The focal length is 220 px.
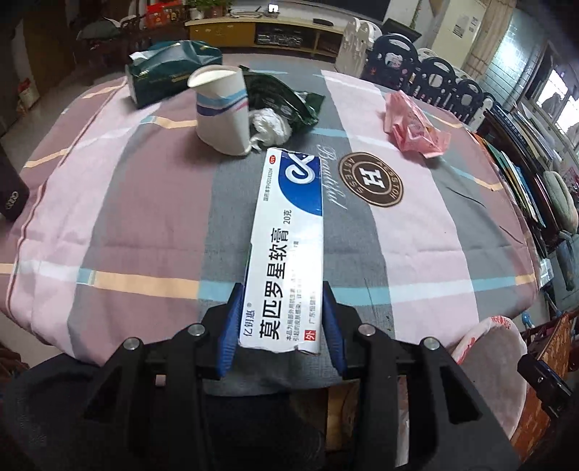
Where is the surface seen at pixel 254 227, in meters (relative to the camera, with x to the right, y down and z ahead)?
(-0.015, -0.003, 0.125)

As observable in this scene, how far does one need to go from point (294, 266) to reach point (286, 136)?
0.17 m

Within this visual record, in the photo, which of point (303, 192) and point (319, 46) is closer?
point (303, 192)

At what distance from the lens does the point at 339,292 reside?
6.52 inches

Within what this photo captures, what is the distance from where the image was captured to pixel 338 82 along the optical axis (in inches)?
14.43

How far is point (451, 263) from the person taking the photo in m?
0.19

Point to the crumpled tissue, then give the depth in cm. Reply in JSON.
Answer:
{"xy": [270, 125], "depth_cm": 21.3}

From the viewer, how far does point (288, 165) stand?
150 mm

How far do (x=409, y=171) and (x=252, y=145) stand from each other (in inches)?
8.00

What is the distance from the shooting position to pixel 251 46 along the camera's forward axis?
1540 mm

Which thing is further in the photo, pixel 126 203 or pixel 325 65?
pixel 325 65

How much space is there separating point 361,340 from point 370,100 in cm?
42.7

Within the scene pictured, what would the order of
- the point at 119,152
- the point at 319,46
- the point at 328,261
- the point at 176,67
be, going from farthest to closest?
the point at 319,46, the point at 176,67, the point at 119,152, the point at 328,261

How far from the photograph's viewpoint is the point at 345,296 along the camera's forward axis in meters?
0.16

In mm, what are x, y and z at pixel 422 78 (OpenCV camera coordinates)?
(1001, -1086, 1036)

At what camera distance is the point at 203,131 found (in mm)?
210

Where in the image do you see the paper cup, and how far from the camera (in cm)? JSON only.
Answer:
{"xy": [223, 112], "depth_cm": 17.6}

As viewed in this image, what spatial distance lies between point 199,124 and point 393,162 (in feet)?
0.79

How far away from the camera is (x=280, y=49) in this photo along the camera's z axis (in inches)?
64.21
